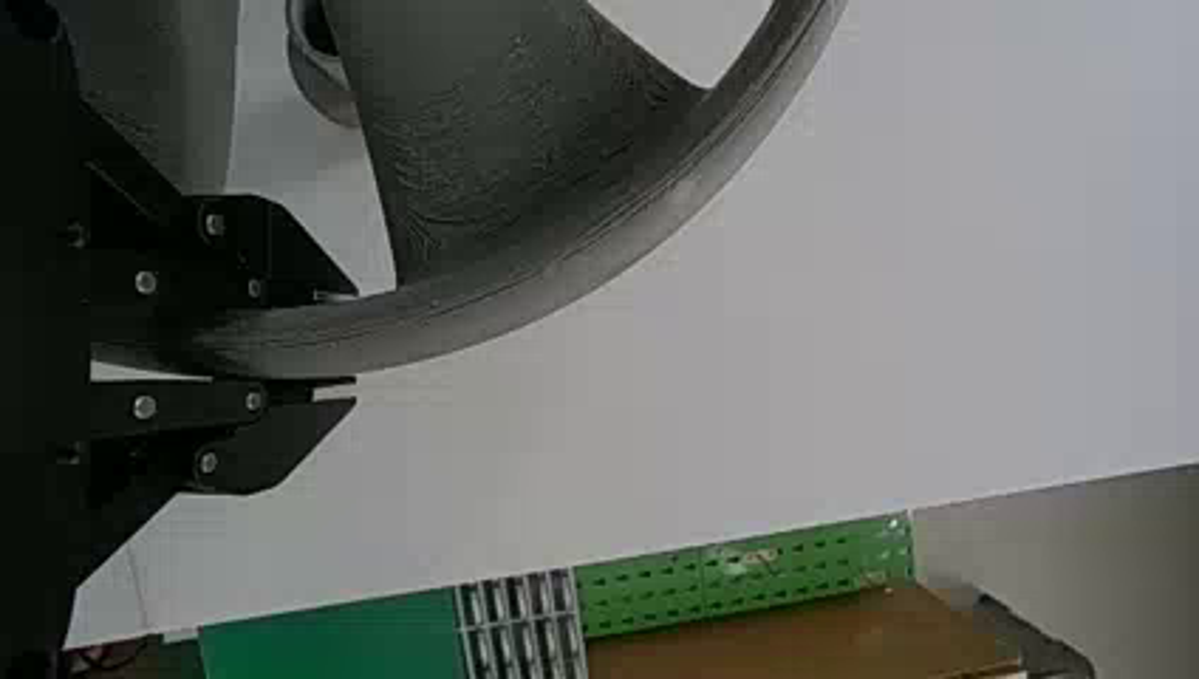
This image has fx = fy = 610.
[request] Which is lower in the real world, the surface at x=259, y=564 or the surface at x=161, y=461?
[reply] The surface at x=259, y=564
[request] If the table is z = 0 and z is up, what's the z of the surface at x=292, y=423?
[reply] 23.9 centimeters
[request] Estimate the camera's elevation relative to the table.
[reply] 36.7 centimeters
